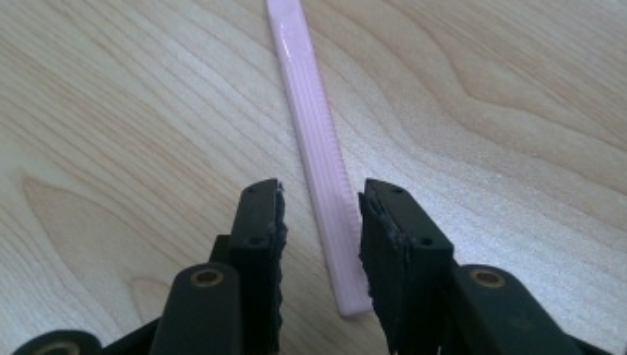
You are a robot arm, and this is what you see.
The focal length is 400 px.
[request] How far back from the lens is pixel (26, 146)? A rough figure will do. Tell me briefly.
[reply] 14 cm.
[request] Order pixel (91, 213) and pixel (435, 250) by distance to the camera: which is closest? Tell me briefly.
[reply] Pixel (435, 250), I think.
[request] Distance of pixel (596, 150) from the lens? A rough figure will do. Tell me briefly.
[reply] The depth is 13 cm.
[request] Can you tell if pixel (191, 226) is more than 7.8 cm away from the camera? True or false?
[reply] True
